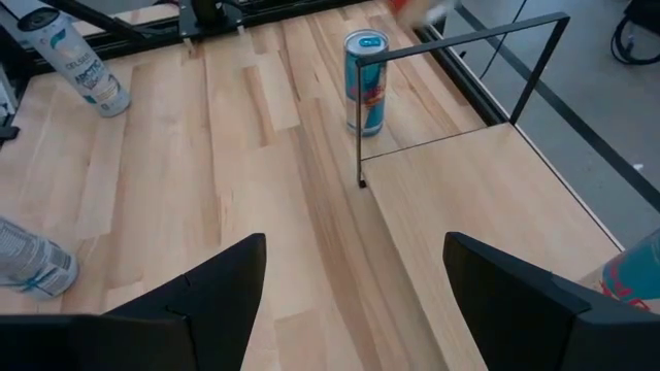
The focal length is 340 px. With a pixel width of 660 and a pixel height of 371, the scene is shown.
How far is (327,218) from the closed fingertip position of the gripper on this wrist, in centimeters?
29.7

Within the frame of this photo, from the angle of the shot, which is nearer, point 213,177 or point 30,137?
point 213,177

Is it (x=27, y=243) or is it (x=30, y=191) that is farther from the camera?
(x=30, y=191)

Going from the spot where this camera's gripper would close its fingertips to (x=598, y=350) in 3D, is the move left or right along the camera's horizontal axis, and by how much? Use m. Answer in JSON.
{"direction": "right", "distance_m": 0.033}

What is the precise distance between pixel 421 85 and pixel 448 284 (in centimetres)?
34.0

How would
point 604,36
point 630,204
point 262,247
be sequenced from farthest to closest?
point 604,36 > point 630,204 > point 262,247

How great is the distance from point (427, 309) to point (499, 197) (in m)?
0.147

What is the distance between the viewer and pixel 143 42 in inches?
25.13

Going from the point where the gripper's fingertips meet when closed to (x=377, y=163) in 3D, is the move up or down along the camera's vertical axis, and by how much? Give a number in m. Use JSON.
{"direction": "up", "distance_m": 0.046}

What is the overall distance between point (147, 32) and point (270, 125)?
354 mm

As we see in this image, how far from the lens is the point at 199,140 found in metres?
0.498

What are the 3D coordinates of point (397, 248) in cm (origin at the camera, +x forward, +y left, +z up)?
(33.1, -6.9, -6.2)

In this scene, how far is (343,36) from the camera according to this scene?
2.050 ft

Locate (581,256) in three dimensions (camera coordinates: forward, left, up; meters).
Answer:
(0.308, -0.238, -0.065)

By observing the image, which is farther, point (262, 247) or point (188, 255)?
point (188, 255)

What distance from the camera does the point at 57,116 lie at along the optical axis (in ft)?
1.827

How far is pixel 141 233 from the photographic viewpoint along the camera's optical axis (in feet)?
1.360

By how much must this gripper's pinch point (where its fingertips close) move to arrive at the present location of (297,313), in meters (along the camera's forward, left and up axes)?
(0.235, 0.042, -0.114)

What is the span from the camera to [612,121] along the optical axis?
1.524m

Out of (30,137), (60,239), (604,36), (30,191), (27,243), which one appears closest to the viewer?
(27,243)

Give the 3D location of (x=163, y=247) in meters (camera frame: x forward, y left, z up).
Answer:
(0.400, 0.199, -0.074)

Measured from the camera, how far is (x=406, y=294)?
13.65 inches

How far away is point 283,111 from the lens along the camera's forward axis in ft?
1.707

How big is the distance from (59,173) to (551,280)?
60.7cm

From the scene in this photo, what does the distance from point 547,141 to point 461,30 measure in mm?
965

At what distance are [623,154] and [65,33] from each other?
1890 mm

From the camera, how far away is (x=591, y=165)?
1.392 metres
